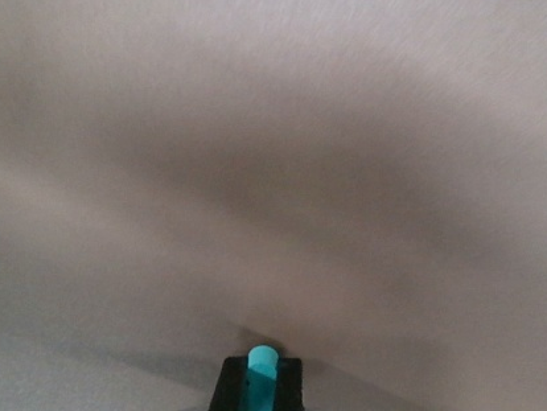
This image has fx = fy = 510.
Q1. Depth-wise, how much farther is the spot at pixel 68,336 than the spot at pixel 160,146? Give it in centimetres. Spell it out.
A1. two centimetres

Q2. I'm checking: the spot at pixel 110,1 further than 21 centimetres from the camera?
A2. no

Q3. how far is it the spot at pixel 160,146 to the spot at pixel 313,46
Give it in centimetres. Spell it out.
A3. five centimetres

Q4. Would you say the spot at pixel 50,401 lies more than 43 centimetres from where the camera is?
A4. no

